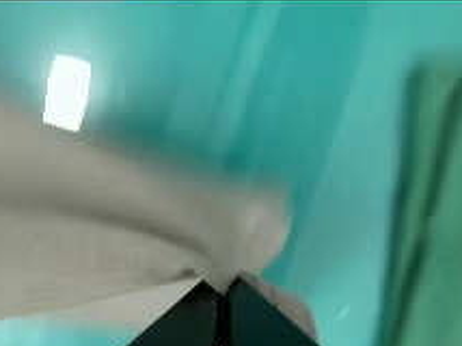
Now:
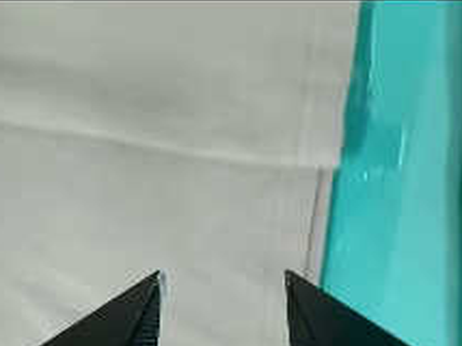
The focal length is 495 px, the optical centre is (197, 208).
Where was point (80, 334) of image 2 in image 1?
on the gripper
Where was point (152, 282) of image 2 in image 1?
on the gripper
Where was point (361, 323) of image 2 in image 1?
on the gripper
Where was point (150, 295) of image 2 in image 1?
on the gripper
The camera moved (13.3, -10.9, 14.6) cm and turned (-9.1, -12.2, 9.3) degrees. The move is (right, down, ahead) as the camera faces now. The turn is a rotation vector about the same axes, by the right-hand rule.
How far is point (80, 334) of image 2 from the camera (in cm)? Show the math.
Same point in image 1: it moves with the camera, so can't triangulate
Depth by eye ~ 11.9 cm
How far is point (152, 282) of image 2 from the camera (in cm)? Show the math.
Same point in image 1: it moves with the camera, so can't triangulate
Depth by eye ~ 15.7 cm
